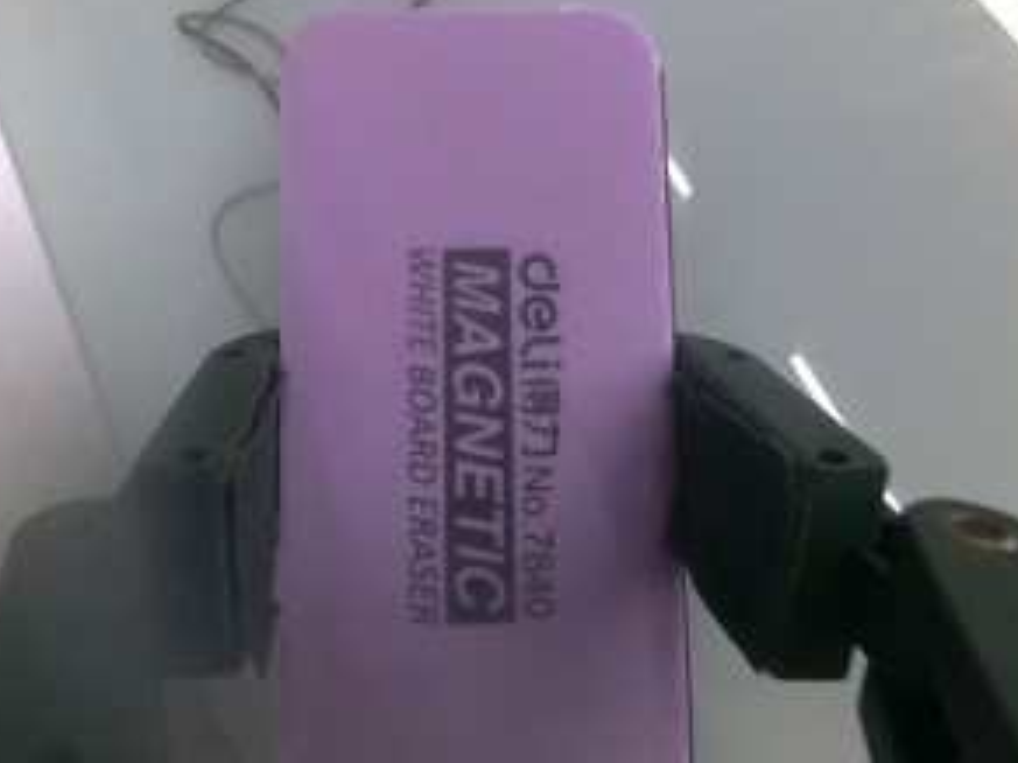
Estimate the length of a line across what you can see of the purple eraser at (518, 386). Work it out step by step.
Actual span ≈ 4.1 cm
Endpoints: (288, 386), (669, 386)
Span in pixels = 669 − 288 = 381 px
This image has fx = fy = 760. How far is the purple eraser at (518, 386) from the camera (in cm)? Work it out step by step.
Depth = focal length × actual span ÷ span in pixels = 760 × 4.1 ÷ 381 = 8.2 cm
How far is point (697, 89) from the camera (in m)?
0.122
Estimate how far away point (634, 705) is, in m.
0.077
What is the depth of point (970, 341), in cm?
10.9
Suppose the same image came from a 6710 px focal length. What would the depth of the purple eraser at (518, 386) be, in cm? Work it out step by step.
Depth = focal length × actual span ÷ span in pixels = 6710 × 4.1 ÷ 381 = 72.2 cm
